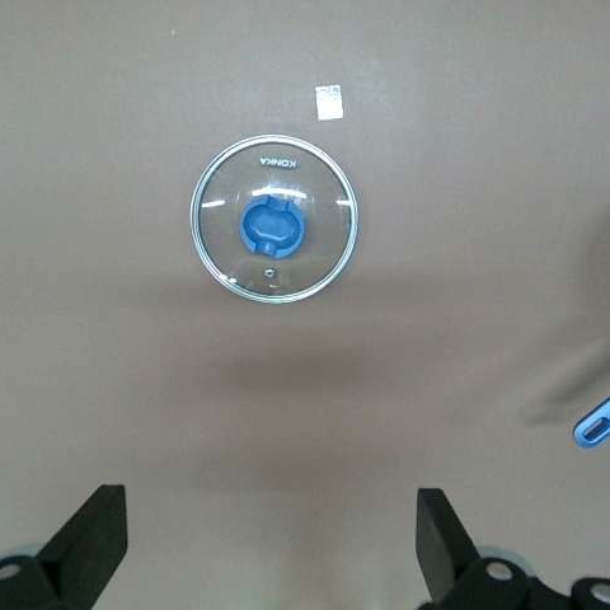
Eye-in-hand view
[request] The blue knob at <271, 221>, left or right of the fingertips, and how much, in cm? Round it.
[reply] I'd say 2 centimetres left.
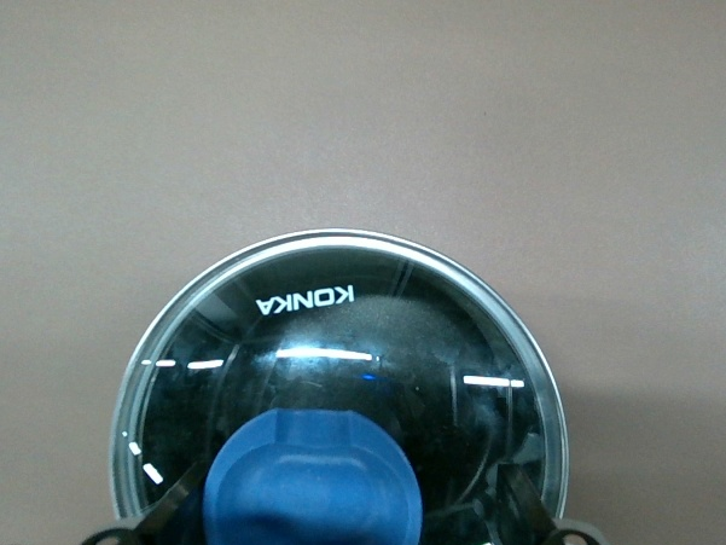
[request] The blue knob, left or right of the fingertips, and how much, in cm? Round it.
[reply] I'd say 1 centimetre left.
